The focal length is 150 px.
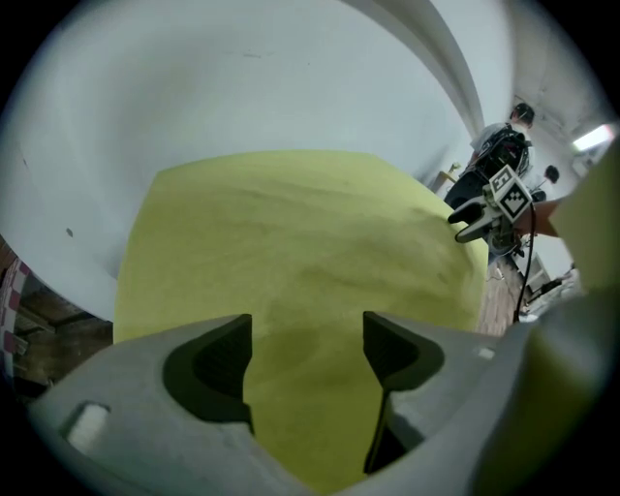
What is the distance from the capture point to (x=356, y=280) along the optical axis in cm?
16.3

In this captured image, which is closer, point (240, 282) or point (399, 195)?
point (240, 282)

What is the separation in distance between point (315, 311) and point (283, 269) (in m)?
0.055

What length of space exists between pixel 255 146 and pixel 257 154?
0.102 meters

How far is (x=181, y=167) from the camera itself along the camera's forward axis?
274mm

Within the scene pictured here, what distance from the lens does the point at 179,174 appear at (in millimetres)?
249

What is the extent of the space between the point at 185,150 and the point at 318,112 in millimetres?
454

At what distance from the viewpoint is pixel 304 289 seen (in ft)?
0.483

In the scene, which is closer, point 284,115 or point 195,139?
point 195,139

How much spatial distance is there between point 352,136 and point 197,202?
64.6 centimetres

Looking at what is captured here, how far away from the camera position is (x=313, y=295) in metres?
0.144

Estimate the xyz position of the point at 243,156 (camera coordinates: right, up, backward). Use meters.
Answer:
(-0.177, 0.241, -0.339)

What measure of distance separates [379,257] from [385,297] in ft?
0.192

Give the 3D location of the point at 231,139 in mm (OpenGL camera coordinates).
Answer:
(-244, 331, -365)

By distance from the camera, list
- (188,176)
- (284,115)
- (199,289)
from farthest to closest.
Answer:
(284,115) > (188,176) > (199,289)

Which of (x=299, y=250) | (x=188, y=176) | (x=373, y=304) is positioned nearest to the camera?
(x=373, y=304)

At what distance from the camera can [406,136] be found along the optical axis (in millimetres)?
644

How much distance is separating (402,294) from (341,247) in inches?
3.88

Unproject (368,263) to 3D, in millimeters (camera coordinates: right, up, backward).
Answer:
(76, -23, -180)

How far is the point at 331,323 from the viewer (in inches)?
5.12

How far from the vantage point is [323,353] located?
112 millimetres

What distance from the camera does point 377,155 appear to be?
2.221ft
